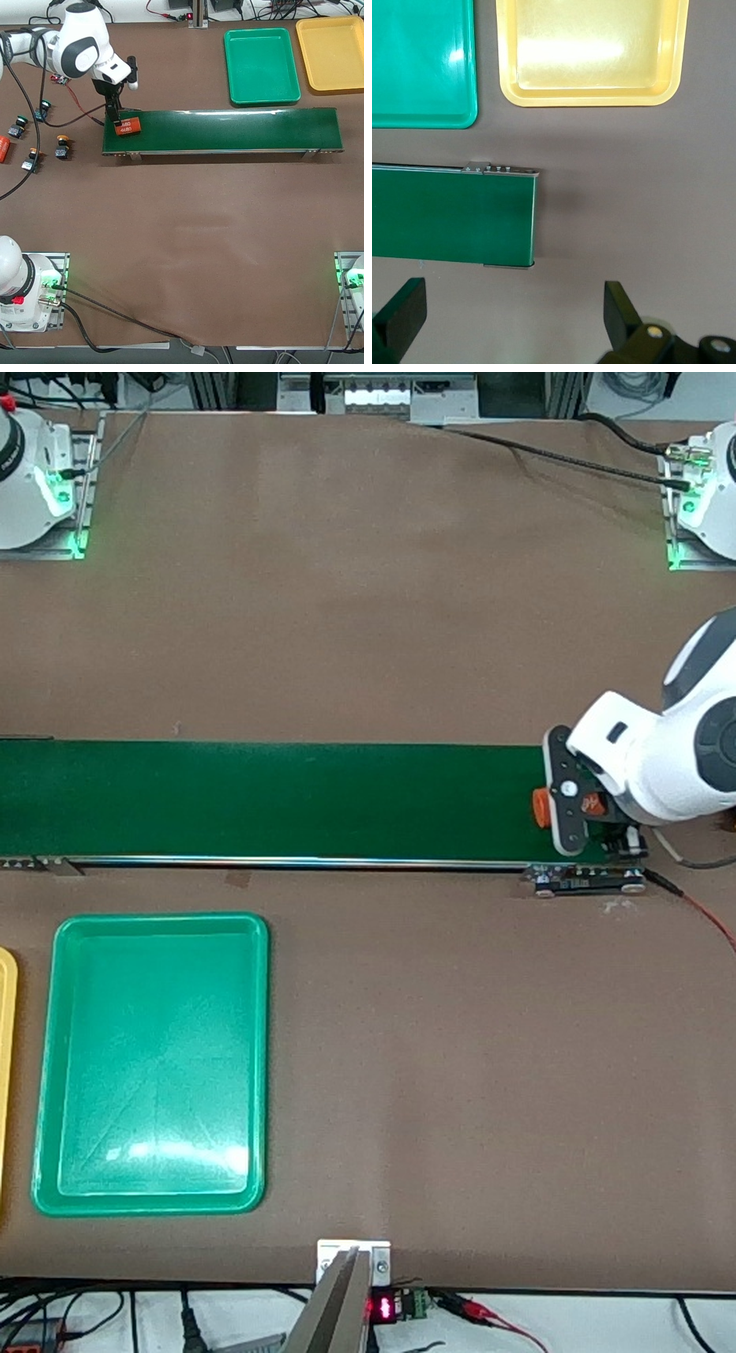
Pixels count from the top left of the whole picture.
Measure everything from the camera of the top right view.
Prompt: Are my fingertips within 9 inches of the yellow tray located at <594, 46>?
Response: no

